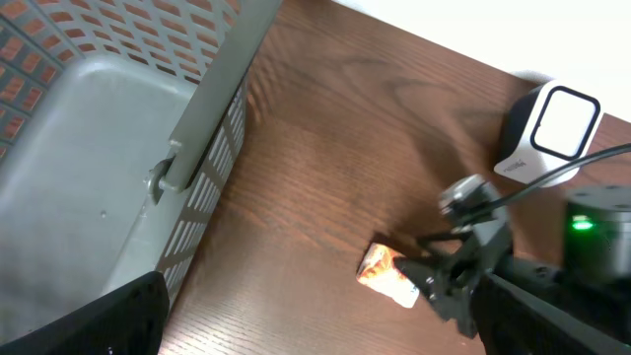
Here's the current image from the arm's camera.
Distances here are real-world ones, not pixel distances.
- Euclidean distance the spot at (390, 188) to the spot at (34, 154): 0.445 m
- line length the spot at (60, 99) to the spot at (143, 34): 0.157 m
- the spot at (145, 281)/the spot at (615, 104) closer to camera: the spot at (145, 281)
- the spot at (143, 34)/the spot at (390, 188) farther from lens: the spot at (390, 188)
- the spot at (565, 93) depth value: 0.400 m
- the spot at (60, 99) depth from viewpoint: 0.390 m
- the spot at (34, 154) z-depth: 0.376 m
